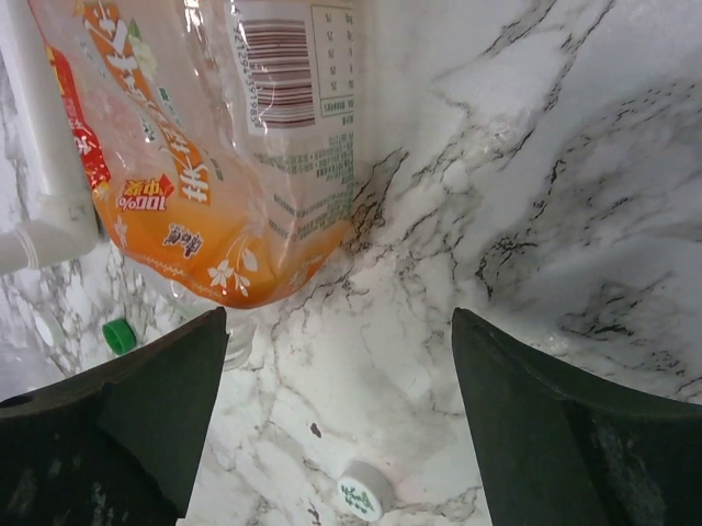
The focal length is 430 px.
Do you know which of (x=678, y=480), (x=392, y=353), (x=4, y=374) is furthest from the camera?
(x=4, y=374)

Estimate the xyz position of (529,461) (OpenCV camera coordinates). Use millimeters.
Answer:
(34, 38, 83)

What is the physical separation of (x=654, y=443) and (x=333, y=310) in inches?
6.34

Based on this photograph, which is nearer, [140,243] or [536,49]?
[536,49]

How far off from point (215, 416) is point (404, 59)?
28.2 cm

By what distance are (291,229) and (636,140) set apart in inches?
3.89

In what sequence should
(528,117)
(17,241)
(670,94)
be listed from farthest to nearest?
1. (17,241)
2. (528,117)
3. (670,94)

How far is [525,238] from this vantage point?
0.454 feet

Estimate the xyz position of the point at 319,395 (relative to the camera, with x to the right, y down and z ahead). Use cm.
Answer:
(-1.9, 7.0, 23.4)

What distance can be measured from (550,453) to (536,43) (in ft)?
0.345

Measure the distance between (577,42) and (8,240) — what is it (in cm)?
33.2

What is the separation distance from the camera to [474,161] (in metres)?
0.140

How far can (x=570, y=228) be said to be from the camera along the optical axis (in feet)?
0.425

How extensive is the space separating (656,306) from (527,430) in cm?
6.9

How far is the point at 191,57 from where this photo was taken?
0.383ft

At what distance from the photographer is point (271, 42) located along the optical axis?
0.354 feet

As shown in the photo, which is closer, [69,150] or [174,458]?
[174,458]

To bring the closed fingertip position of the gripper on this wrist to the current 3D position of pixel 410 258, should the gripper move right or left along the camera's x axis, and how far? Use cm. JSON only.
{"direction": "right", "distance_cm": 2.8}

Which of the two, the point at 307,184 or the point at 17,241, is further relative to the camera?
the point at 17,241

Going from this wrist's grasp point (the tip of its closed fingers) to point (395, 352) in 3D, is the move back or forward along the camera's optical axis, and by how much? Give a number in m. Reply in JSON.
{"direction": "forward", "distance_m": 0.041}

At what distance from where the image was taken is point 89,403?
0.075m

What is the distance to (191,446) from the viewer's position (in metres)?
0.117

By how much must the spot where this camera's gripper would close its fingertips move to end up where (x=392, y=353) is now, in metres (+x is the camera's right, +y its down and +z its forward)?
(0.023, 0.019, 0.042)

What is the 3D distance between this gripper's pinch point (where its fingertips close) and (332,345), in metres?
0.067

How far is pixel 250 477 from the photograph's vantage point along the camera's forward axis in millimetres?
323

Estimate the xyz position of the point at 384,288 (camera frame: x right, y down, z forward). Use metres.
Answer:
(0.013, 0.009, 0.181)

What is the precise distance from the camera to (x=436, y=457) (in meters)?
0.199
